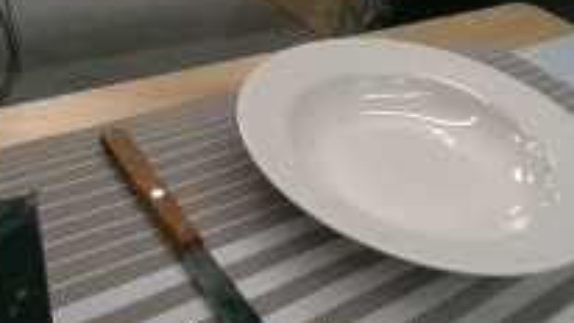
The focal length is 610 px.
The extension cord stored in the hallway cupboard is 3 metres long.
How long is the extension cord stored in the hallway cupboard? The extension cord is 3 metres long.
Compared with the point at (299, 29), is the knife near (221, 282) closer to the camera? Yes.
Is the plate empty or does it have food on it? The plate is empty.
I want the depth gap: how far behind the point at (491, 279) is the point at (299, 98)? Measure in cm. Reply in plain English. The point at (299, 98) is more remote from the camera than the point at (491, 279) by 6.1cm.
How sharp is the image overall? The image is somewhat blurry and low in resolution.
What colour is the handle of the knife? Brown
For this image, is the camera closer to the point at (104, 29) or not, when compared with the point at (143, 246)? No.
